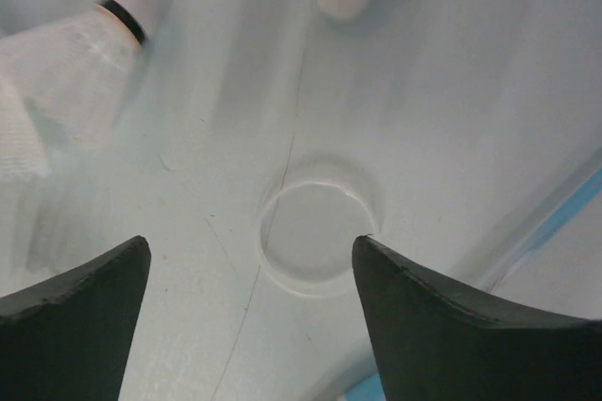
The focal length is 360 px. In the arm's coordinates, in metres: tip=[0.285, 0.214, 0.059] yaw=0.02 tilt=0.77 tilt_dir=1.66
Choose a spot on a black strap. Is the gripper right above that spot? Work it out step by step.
Black strap: at (123, 16)
Going straight down, the gripper lands at: (256, 221)
Offset right in the image ≈ -0.060 m
Offset up in the image ≈ 0.102 m
Image right, in the arm's axes = (cos(yaw), sin(yaw)) = (cos(0.02), sin(0.02)) = (1.000, 0.020)
Image up, in the arm's axes = (-sin(yaw), cos(yaw)) = (-0.020, 1.000)
Move = offset right × image right + offset up × image up = -0.060 × (1.000, 0.020) + 0.102 × (-0.020, 1.000) = (-0.062, 0.101) m
Target = tip + move = (0.285, 0.214) + (-0.062, 0.101) = (0.223, 0.315) m
Distance to move = √((-0.062)² + 0.101²) = 0.119 m
Lined up (within 0.02 m)? 0.119 ≥ 0.02, so no
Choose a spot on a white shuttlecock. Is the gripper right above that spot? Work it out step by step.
White shuttlecock: at (68, 58)
Going straight down, the gripper lands at: (256, 221)
Offset right in the image ≈ -0.089 m
Offset up in the image ≈ 0.085 m
Image right, in the arm's axes = (cos(yaw), sin(yaw)) = (cos(0.02), sin(0.02)) = (1.000, 0.020)
Image up, in the arm's axes = (-sin(yaw), cos(yaw)) = (-0.020, 1.000)
Move = offset right × image right + offset up × image up = -0.089 × (1.000, 0.020) + 0.085 × (-0.020, 1.000) = (-0.091, 0.083) m
Target = tip + move = (0.285, 0.214) + (-0.091, 0.083) = (0.194, 0.297) m
Distance to move = √((-0.091)² + 0.083²) = 0.123 m
Lined up (within 0.02 m)? 0.123 ≥ 0.02, so no
